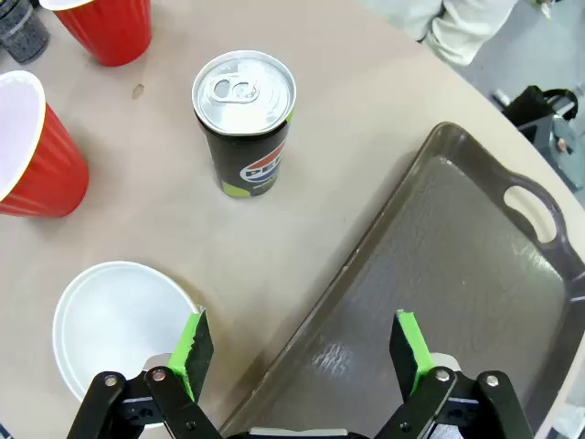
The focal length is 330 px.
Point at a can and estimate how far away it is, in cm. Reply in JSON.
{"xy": [244, 91], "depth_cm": 14.8}
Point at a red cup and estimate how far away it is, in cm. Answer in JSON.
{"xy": [43, 168], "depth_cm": 15.7}
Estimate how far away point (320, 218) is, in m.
0.261
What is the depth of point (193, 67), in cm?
27.0
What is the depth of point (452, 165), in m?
0.283
